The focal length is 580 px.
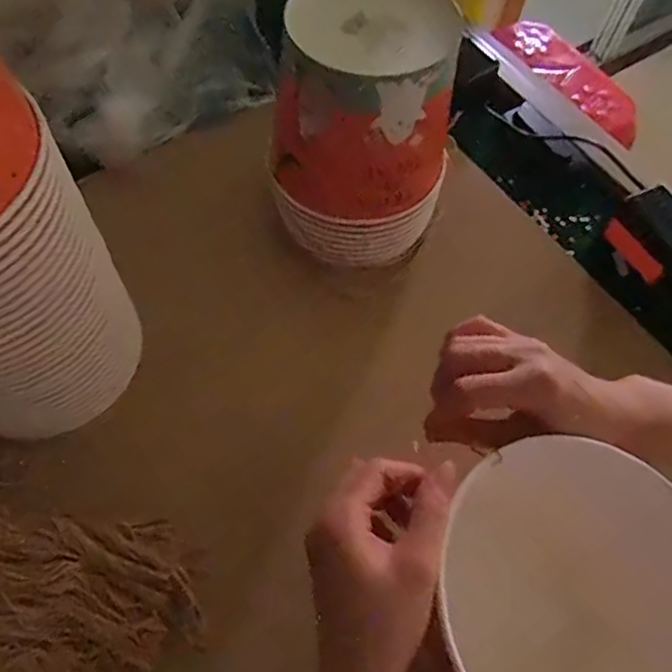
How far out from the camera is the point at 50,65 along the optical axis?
58.6 cm

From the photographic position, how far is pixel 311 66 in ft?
1.336

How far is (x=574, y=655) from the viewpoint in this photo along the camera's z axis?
0.429m

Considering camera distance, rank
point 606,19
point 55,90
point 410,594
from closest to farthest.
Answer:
point 410,594
point 55,90
point 606,19

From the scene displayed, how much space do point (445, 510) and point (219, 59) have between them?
0.537 m

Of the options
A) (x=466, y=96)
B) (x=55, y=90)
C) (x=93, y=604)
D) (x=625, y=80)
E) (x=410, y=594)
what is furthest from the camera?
(x=625, y=80)

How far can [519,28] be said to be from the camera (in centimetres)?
102.4

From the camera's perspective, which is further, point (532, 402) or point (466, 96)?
point (466, 96)

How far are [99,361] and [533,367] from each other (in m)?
0.324

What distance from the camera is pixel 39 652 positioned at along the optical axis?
14.03 inches

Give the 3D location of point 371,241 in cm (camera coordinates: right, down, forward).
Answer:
(3.2, -8.8, 54.3)

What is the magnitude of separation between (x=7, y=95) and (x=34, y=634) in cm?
32.1

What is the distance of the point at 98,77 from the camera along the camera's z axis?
1.939 feet

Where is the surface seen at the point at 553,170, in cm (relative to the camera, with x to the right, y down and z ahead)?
(23.2, -17.7, 63.6)

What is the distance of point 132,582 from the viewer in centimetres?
38.8

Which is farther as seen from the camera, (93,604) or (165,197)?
(165,197)

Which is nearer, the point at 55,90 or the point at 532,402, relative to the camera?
the point at 532,402

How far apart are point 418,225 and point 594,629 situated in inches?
14.06

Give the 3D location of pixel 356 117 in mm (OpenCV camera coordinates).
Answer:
(14, -159, 427)

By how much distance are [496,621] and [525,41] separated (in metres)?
0.908

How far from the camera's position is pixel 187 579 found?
40.4 cm

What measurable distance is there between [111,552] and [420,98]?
0.386 meters

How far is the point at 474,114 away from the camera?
65.8cm
